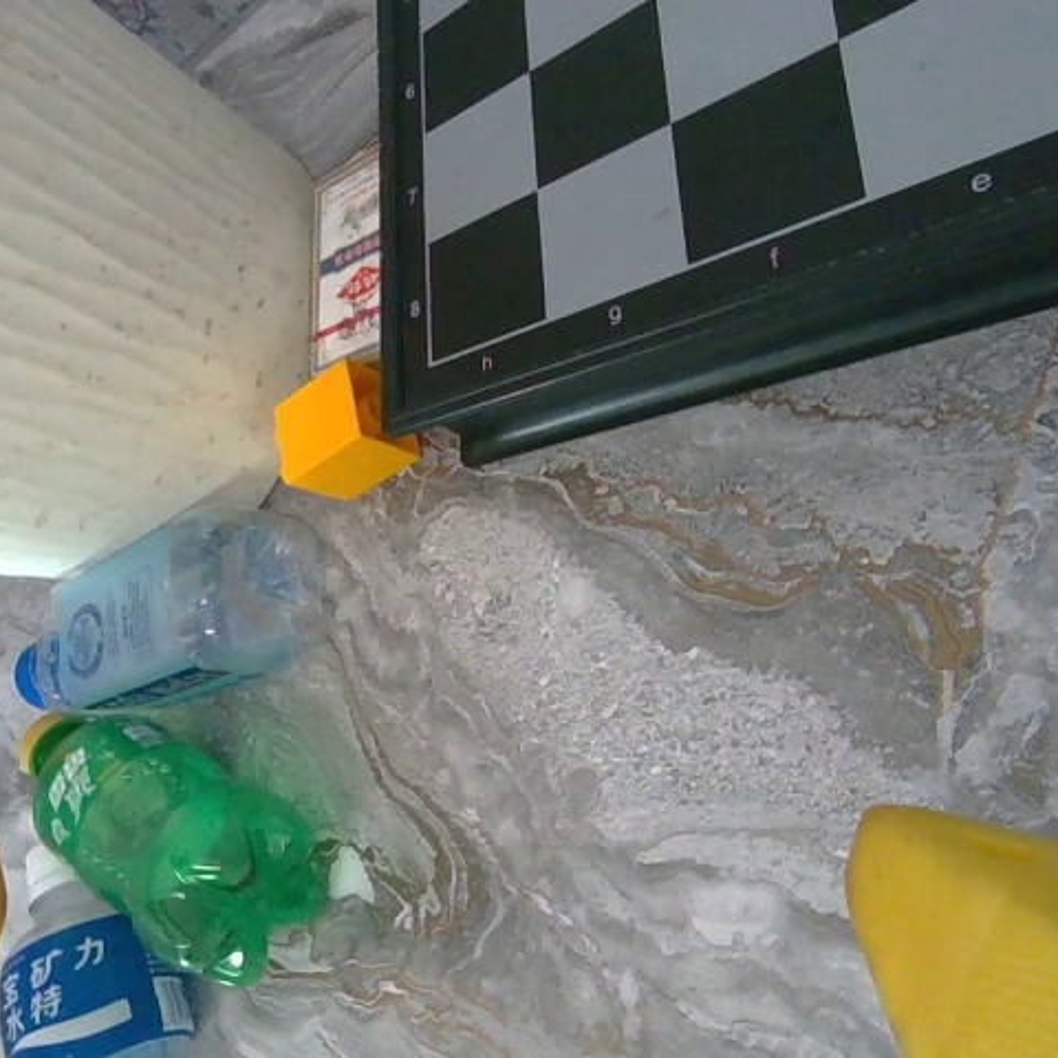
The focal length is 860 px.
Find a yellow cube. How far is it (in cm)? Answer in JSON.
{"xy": [342, 428], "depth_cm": 28.8}
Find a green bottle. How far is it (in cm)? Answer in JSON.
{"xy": [162, 838], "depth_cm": 27.7}
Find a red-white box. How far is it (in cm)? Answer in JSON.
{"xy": [349, 252], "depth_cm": 32.1}
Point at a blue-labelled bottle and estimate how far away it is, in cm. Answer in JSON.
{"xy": [95, 981], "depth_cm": 30.1}
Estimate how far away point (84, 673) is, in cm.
32.1
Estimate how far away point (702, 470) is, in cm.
23.6
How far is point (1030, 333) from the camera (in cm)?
19.0
